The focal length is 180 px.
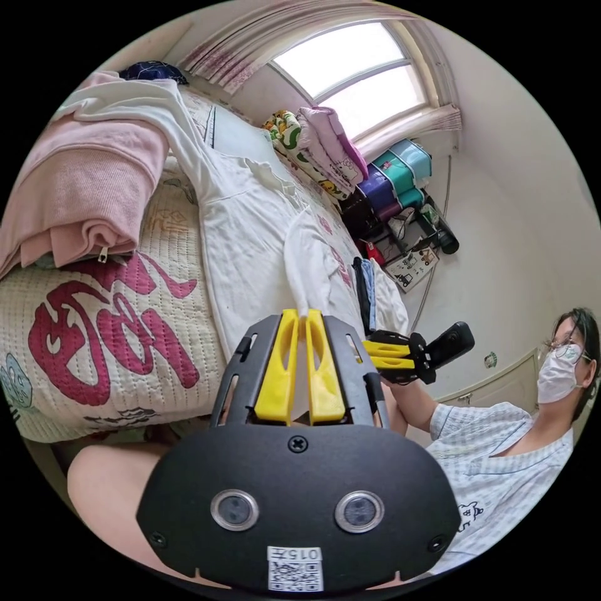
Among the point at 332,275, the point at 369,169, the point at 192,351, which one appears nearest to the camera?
the point at 192,351

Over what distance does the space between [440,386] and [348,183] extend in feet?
10.84

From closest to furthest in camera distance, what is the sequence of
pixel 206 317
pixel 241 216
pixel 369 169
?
pixel 206 317 → pixel 241 216 → pixel 369 169

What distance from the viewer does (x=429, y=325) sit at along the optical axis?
2473 mm

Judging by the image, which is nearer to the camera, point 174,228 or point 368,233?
point 174,228

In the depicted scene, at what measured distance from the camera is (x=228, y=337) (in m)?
0.25

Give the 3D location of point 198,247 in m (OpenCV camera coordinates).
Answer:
(-0.202, -0.115, 0.298)

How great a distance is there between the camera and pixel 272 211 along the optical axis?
21.22 inches

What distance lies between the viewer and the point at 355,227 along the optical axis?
255.2 centimetres

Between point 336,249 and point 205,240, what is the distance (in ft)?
2.90

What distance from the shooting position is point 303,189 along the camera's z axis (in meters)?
1.13

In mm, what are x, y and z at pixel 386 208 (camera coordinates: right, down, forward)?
(1317, -1542, 2333)

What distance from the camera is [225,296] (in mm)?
279

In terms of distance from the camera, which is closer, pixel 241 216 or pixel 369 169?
pixel 241 216

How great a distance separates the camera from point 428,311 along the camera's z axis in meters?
2.49

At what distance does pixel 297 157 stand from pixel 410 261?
2.24 m

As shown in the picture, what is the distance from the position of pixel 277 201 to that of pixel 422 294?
2.87 metres

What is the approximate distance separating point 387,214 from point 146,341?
310.4cm

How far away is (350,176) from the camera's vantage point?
5.120ft

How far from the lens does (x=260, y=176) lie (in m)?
0.56

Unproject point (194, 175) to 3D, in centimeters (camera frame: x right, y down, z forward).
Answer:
(-20.8, -25.2, 24.4)

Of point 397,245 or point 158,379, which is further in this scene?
point 397,245

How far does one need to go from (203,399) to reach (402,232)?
9.944ft
